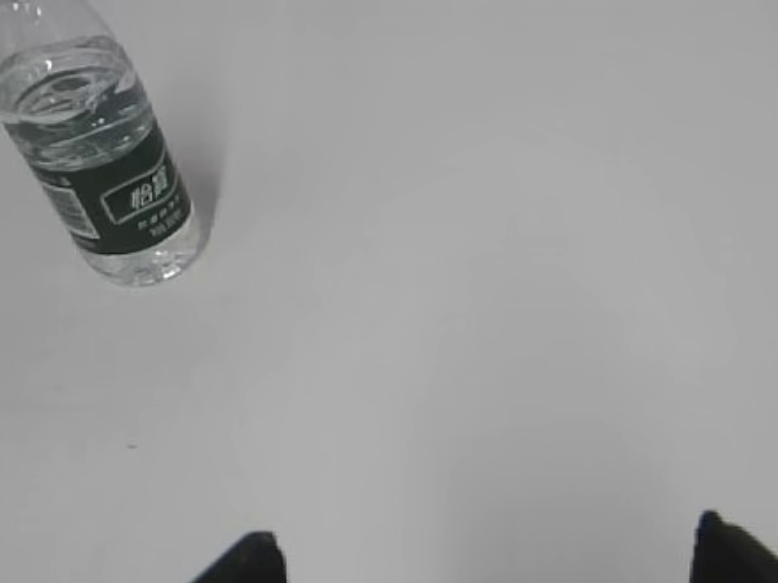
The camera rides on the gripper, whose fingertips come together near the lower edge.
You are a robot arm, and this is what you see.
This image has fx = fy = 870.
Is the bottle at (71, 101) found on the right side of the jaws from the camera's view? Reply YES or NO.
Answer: NO
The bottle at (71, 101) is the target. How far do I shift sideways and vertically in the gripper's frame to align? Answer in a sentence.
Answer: To center the bottle at (71, 101) on the tool axis, the gripper moves 6.6 in to the left and 1.3 in up.
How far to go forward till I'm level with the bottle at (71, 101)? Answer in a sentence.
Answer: Only counting the approach direction, the bottle at (71, 101) is forward of the fingertip plane by 11.2 in.
